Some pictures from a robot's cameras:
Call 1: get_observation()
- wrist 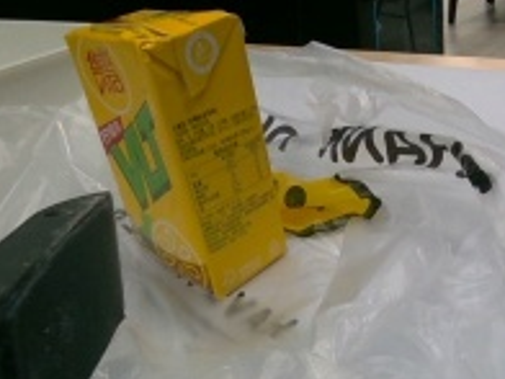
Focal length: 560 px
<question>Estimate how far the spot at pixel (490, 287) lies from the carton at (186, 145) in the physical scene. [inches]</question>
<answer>~4.8 inches</answer>
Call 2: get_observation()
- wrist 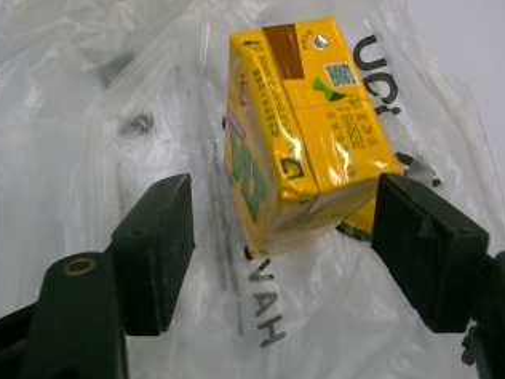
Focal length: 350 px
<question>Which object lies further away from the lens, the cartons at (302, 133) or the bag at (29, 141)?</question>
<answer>the bag</answer>
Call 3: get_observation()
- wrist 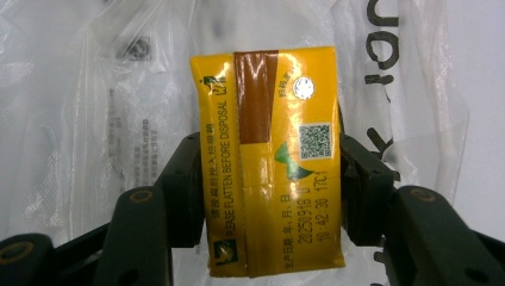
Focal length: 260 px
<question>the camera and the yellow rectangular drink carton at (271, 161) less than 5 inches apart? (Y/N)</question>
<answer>Y</answer>
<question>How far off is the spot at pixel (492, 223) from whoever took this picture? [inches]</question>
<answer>~7.9 inches</answer>
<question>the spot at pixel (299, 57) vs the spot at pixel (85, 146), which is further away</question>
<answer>the spot at pixel (85, 146)</answer>
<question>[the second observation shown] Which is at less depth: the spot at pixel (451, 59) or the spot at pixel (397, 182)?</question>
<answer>the spot at pixel (397, 182)</answer>
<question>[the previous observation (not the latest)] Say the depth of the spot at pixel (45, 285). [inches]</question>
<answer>~2.5 inches</answer>
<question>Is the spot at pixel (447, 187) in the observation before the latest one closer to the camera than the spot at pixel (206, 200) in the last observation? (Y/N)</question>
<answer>N</answer>
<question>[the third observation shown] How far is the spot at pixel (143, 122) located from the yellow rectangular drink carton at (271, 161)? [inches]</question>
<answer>~4.9 inches</answer>
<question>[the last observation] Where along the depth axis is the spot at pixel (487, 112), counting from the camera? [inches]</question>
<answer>~7.7 inches</answer>
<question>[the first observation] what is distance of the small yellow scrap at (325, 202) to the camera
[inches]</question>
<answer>~10.5 inches</answer>
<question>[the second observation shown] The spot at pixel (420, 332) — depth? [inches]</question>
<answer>~7.3 inches</answer>
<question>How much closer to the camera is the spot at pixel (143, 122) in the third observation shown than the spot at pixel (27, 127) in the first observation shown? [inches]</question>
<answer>6.1 inches</answer>
